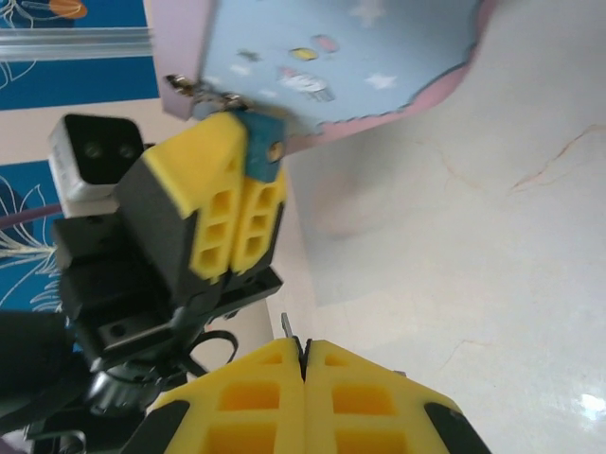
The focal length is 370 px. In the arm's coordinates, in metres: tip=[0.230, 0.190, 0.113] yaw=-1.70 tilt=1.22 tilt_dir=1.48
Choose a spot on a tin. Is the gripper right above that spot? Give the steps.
Tin: pixel (360, 57)
Going straight down, the gripper lands at: (596, 277)
Error right in the image ≈ -0.031 m
Error up in the image ≈ 0.067 m
Image right, in the arm's axes = (cos(yaw), sin(yaw)) = (cos(-1.70), sin(-1.70)) = (-0.129, -0.992)
Image up, in the arm's axes = (-sin(yaw), cos(yaw)) = (0.992, -0.129)
Move = error right × image right + error up × image up = -0.031 × (-0.129, -0.992) + 0.067 × (0.992, -0.129) = (0.070, 0.022) m
Goal = tip + move = (0.230, 0.190) + (0.070, 0.022) = (0.300, 0.212) m
Distance to move = √(0.070² + 0.022²) = 0.073 m
Lined up (within 0.02 m)? 0.073 ≥ 0.02, so no
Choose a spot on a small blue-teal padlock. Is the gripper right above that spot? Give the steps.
Small blue-teal padlock: pixel (264, 149)
Going straight down, the gripper lands at: (596, 277)
Error right in the image ≈ -0.072 m
Error up in the image ≈ 0.033 m
Image right, in the arm's axes = (cos(yaw), sin(yaw)) = (cos(-1.70), sin(-1.70)) = (-0.129, -0.992)
Image up, in the arm's axes = (-sin(yaw), cos(yaw)) = (0.992, -0.129)
Move = error right × image right + error up × image up = -0.072 × (-0.129, -0.992) + 0.033 × (0.992, -0.129) = (0.042, 0.067) m
Goal = tip + move = (0.230, 0.190) + (0.042, 0.067) = (0.272, 0.257) m
Distance to move = √(0.042² + 0.067²) = 0.079 m
Lined up (within 0.02 m)? 0.079 ≥ 0.02, so no
